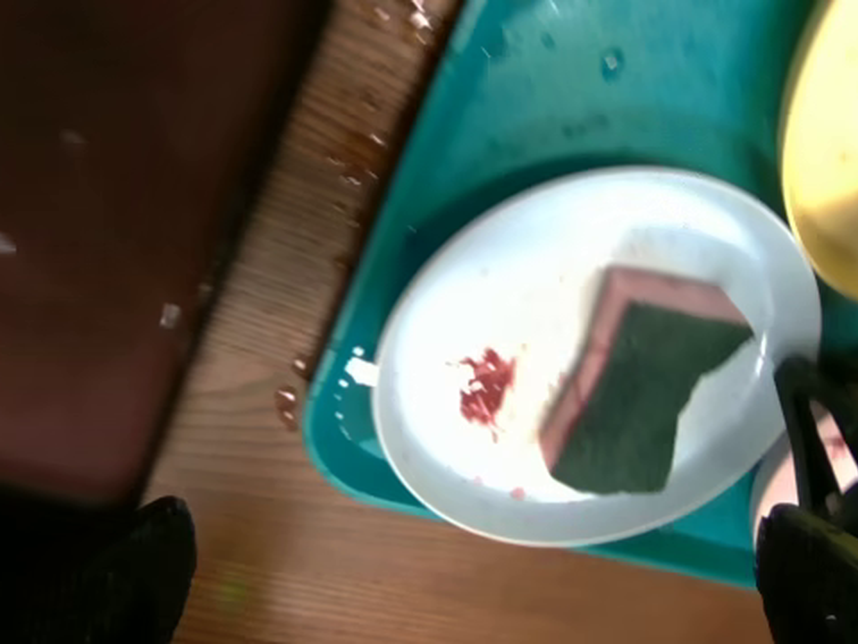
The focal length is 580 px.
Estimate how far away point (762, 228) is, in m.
0.22
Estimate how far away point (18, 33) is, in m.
0.17
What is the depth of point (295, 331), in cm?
23.7
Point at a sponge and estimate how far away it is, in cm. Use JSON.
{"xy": [671, 328], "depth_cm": 21.8}
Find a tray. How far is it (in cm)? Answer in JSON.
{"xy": [587, 83], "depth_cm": 19.9}
